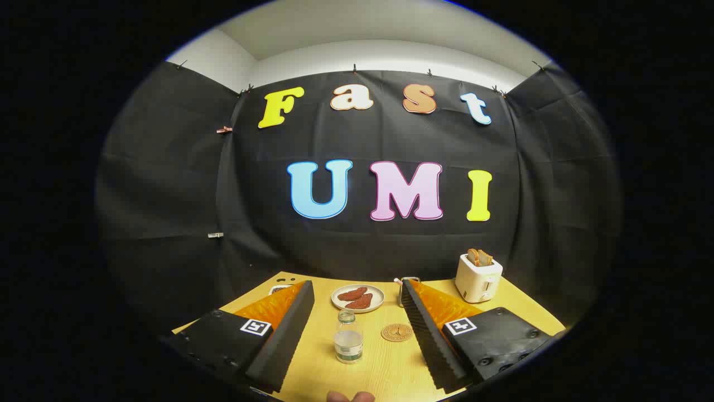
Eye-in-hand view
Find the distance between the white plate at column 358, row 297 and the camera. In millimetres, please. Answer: About 617 millimetres
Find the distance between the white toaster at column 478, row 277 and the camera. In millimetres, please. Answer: About 499 millimetres
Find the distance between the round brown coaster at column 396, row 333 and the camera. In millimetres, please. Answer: About 402 millimetres
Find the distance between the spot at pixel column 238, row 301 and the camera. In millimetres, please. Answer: About 498 millimetres
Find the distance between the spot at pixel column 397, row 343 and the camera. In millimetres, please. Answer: About 356 millimetres
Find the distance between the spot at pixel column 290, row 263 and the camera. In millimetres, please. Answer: About 864 millimetres
